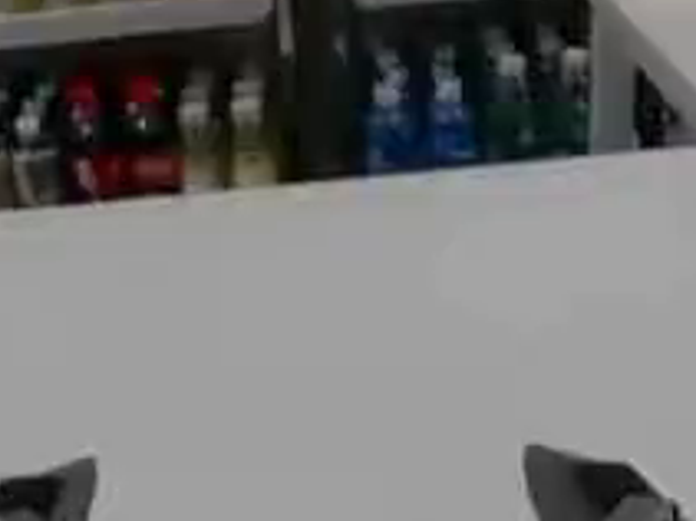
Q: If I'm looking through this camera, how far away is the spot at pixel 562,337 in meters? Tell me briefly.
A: It's about 0.48 m away.
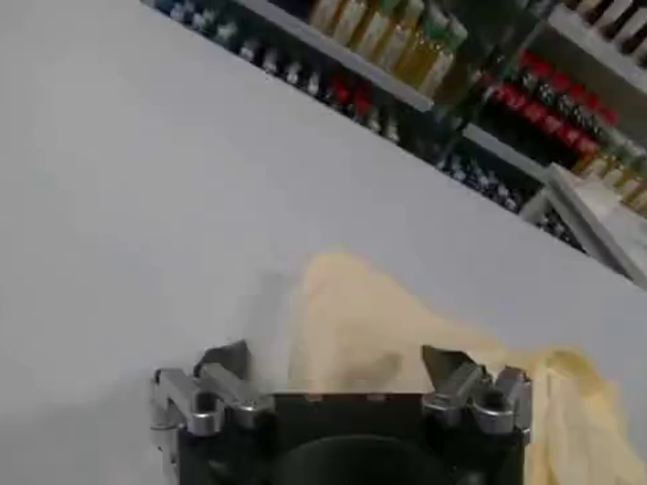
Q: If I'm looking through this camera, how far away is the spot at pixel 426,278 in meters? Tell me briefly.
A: It's about 0.38 m away.
